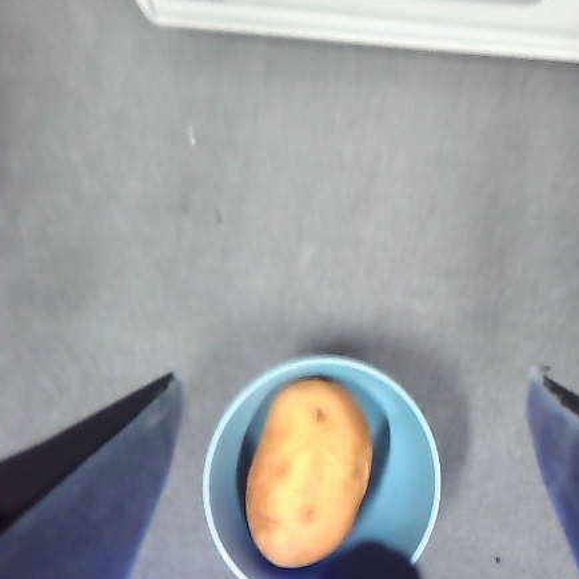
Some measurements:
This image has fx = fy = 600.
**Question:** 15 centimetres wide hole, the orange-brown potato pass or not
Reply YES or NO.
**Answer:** YES

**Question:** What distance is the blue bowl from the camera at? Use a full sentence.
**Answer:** The blue bowl appears at a camera distance of 32.3 centimetres.

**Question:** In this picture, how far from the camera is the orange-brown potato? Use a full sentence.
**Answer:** The orange-brown potato has a depth from the camera of 29.6 centimetres.

